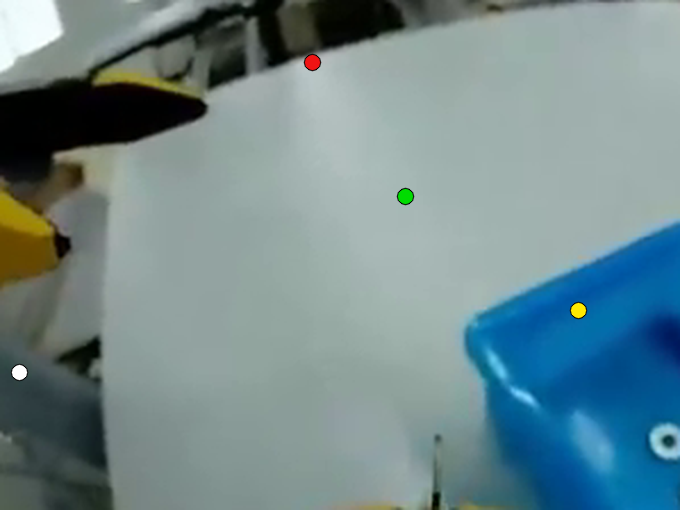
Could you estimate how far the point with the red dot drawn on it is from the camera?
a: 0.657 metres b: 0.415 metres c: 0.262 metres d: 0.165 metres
a
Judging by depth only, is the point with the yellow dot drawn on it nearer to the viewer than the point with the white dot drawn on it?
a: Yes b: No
a
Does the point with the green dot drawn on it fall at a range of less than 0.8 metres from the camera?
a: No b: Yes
b
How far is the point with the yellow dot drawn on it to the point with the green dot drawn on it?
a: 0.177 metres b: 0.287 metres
a
